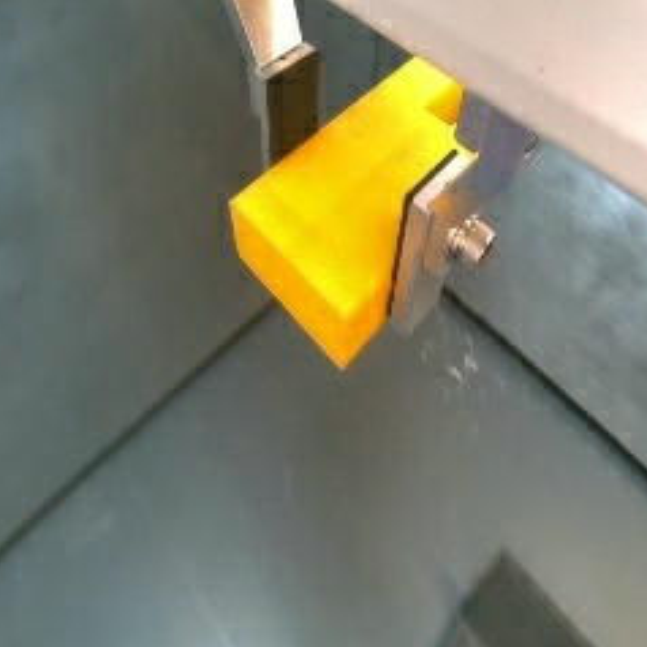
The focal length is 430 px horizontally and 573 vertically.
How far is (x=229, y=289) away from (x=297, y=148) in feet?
0.575

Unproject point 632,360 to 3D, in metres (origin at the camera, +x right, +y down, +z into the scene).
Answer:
(0.214, 0.019, 0.295)

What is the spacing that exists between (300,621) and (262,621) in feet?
0.072

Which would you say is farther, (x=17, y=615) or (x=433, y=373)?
(x=433, y=373)

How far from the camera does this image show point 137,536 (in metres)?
0.259

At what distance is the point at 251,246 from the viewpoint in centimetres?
14.4

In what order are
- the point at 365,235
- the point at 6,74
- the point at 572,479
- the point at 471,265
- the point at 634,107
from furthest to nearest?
the point at 572,479
the point at 6,74
the point at 365,235
the point at 471,265
the point at 634,107

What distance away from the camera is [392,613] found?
0.250 m

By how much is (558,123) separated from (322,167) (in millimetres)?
97

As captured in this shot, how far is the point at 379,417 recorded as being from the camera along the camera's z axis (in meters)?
0.306

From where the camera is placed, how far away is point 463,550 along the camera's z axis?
0.880 ft

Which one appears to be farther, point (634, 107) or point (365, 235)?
point (365, 235)

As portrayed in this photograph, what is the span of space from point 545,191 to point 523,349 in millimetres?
91

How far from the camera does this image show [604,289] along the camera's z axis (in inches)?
11.91

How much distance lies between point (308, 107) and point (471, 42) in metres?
0.092

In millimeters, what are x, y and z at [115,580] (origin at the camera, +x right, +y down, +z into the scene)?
(-123, 114, 248)

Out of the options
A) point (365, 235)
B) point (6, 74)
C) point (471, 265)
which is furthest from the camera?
point (6, 74)

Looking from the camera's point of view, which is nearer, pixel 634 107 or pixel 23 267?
pixel 634 107

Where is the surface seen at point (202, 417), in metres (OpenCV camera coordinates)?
(-0.085, 0.049, 0.298)

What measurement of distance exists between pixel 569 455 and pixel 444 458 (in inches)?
3.59

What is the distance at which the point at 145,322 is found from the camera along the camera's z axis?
0.929ft

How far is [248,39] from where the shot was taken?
0.131 m

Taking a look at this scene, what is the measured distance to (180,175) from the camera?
0.951 ft
